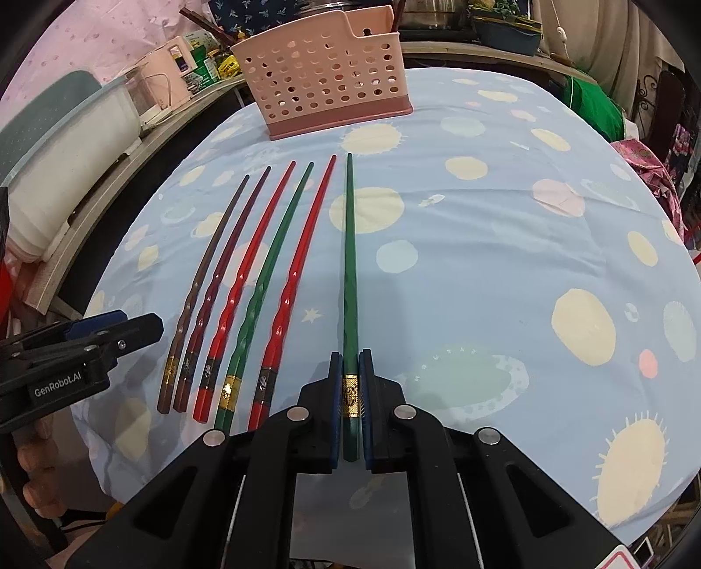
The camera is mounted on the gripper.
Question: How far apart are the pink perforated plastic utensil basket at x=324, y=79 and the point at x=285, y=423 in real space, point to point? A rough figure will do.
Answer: 32 centimeters.

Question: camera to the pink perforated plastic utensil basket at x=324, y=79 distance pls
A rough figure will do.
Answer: 23 centimeters.

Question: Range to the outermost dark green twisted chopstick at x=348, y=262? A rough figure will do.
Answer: 16 centimeters.

